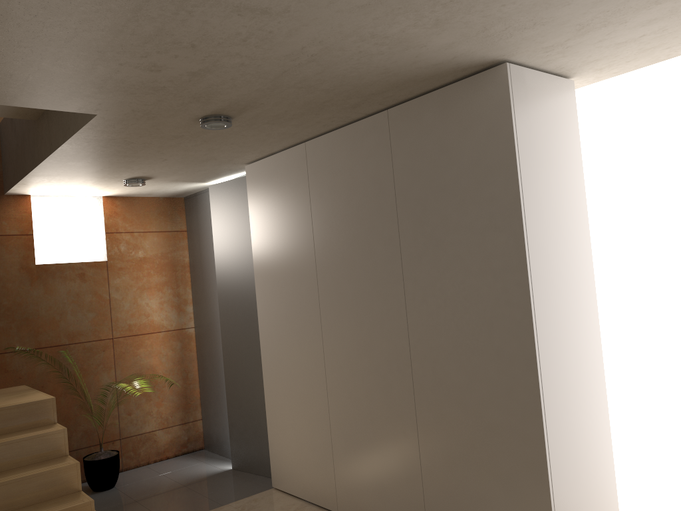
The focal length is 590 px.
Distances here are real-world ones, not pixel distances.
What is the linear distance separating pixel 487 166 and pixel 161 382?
4.06 m

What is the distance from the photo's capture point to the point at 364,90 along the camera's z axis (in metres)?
3.02

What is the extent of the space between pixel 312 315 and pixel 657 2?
103 inches

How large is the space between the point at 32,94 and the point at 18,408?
7.74ft

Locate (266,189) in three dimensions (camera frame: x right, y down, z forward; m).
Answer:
(-0.55, -0.49, 4.36)

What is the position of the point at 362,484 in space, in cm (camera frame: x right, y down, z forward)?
(13, 143, 368)

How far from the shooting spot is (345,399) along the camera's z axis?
3.76 metres

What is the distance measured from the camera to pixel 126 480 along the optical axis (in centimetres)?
512

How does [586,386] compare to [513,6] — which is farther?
[586,386]

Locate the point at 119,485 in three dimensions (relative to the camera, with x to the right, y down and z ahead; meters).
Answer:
(-1.87, 1.95, 4.99)

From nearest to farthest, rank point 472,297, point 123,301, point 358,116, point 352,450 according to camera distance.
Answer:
point 472,297, point 358,116, point 352,450, point 123,301

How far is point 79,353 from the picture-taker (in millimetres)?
5213

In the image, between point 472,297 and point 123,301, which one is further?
point 123,301

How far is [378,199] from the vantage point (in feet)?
11.3

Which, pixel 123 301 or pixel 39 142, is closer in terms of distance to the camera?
pixel 39 142

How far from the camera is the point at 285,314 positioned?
4.25 m

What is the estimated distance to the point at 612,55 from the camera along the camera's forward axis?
2820 mm

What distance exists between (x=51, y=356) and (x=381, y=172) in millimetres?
3086

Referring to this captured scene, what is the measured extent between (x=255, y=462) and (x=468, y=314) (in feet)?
9.21

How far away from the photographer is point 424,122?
10.3 ft

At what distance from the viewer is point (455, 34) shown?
2.39 metres

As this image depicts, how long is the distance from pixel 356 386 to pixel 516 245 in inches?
57.4

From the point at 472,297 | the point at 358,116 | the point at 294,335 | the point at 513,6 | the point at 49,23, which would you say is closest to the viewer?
the point at 49,23
